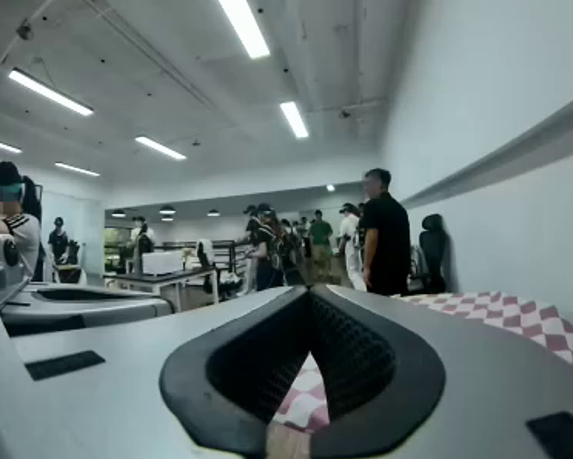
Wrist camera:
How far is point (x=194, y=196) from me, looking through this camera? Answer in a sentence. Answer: Point (x=194, y=196) sits about 18.4 ft away.
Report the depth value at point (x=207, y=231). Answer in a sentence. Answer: The camera is 20.0 ft from point (x=207, y=231).
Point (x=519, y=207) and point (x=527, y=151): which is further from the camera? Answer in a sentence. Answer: Point (x=519, y=207) is further away.
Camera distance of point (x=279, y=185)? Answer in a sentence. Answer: That's 16.9 ft.
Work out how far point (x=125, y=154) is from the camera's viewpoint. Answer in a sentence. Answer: It's 18.6 ft away.
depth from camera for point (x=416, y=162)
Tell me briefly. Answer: About 7.6 ft.
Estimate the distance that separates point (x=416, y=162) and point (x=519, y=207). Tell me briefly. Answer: Approximately 4.9 ft.
